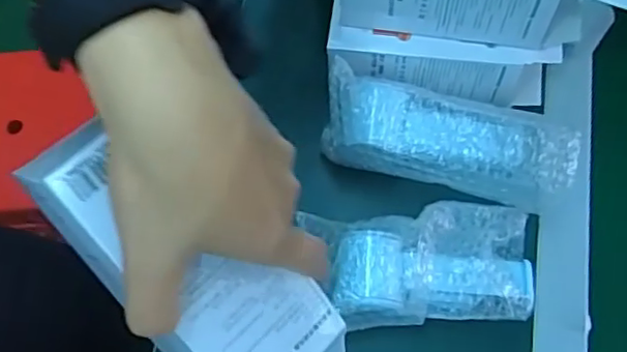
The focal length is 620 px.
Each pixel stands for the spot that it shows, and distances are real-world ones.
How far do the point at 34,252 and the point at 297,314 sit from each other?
0.381 metres

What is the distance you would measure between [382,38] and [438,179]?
12.7cm

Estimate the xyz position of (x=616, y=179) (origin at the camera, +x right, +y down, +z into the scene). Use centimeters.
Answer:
(67.1, 0.8, 137.8)

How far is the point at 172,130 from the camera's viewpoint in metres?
0.234

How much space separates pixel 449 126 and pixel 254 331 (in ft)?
0.838

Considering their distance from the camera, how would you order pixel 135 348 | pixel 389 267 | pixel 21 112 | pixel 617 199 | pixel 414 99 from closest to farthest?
pixel 389 267 → pixel 414 99 → pixel 135 348 → pixel 21 112 → pixel 617 199

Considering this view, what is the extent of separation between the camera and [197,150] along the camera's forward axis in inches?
9.38

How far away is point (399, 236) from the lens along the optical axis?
46.7 cm

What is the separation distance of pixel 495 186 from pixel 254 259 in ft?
0.887

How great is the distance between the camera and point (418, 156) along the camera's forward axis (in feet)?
1.622

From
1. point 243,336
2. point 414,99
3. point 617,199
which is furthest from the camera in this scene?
point 617,199

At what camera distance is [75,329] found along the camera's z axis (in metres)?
0.604

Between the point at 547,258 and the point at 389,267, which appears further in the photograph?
the point at 547,258

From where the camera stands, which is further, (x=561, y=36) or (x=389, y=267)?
(x=561, y=36)

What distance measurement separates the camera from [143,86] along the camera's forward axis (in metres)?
0.226

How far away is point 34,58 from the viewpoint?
97.1 centimetres

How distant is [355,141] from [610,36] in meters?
0.950

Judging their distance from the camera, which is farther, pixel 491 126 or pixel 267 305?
pixel 491 126

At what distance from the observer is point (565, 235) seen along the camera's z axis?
1.632 feet

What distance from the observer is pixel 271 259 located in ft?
0.928

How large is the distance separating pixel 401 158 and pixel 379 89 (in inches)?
2.34

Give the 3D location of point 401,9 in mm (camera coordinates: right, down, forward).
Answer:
(70, -132, 493)

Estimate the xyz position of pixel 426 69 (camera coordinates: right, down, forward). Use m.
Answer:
(0.096, -0.090, 0.525)
